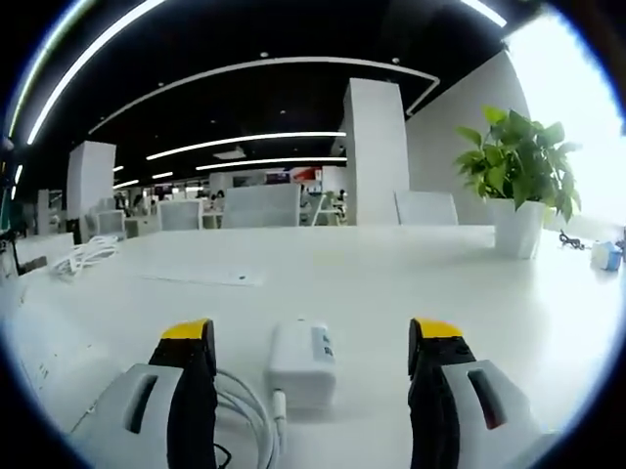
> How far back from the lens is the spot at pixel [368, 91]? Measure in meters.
2.173 m
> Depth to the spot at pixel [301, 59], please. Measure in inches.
72.3 in
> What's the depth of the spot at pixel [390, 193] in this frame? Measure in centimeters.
243.9 cm
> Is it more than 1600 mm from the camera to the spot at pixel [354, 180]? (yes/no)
yes
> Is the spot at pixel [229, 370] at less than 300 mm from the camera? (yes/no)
yes
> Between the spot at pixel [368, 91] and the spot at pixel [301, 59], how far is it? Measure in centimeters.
95.3 cm
